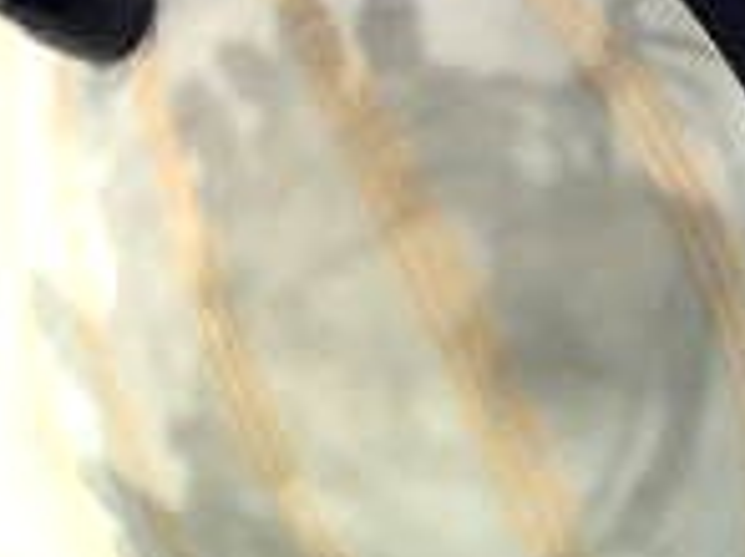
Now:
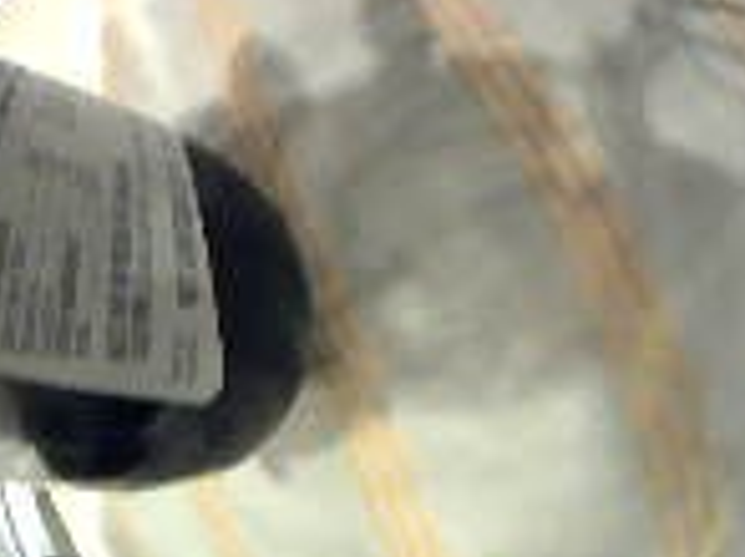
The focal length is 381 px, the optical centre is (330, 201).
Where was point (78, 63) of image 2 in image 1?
out of view
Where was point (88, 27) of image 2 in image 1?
out of view
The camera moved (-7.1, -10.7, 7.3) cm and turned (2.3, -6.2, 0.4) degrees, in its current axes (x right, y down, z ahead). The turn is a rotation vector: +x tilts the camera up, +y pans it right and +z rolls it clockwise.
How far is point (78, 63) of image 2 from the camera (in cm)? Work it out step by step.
Match in image 1: out of view, so can't triangulate
Estimated depth ≈ 20.3 cm
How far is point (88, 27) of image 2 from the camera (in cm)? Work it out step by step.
Match in image 1: out of view, so can't triangulate
Estimated depth ≈ 21.0 cm
